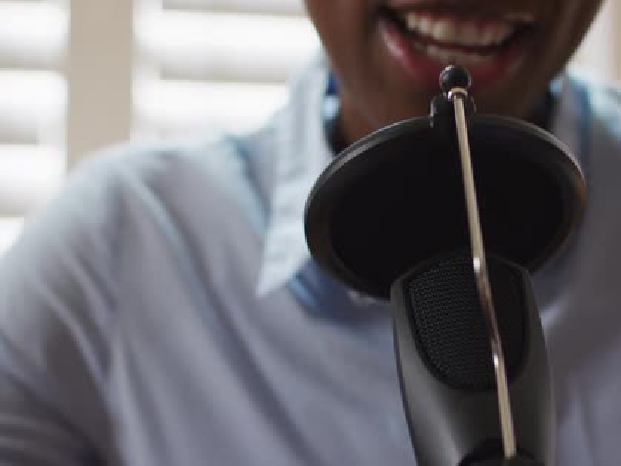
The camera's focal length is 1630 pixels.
The longest measurement of the pop filter at (427, 198) is around 9.4 cm.
The shirt collar at (317, 153) appears at a camera distance of 86.5 cm.
The pop filter at (427, 198) is at a depth of 54.8 cm.
distance from the pop filter at (427, 198) to the shirt collar at (317, 153) is roughly 32.4 cm
